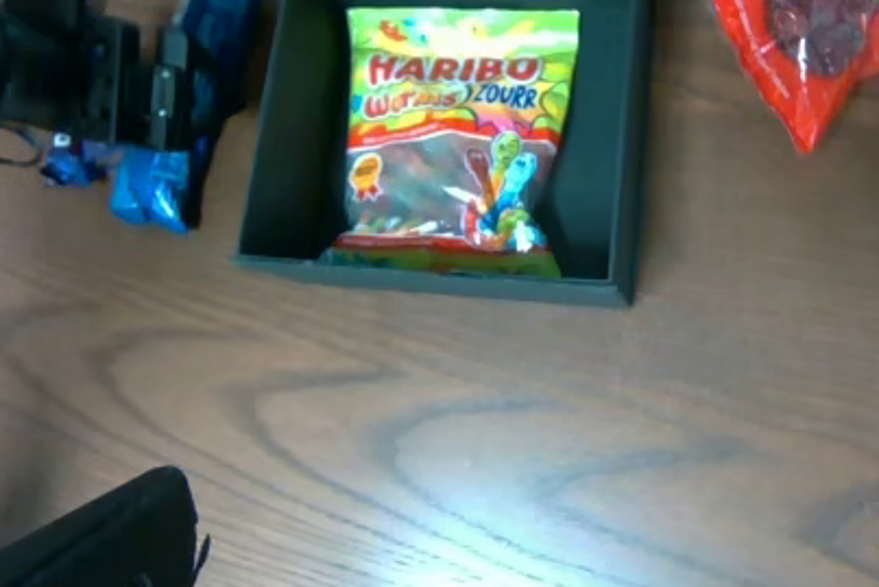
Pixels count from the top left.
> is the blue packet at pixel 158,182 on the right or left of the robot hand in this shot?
left
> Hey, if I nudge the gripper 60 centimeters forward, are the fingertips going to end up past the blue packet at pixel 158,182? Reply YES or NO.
YES
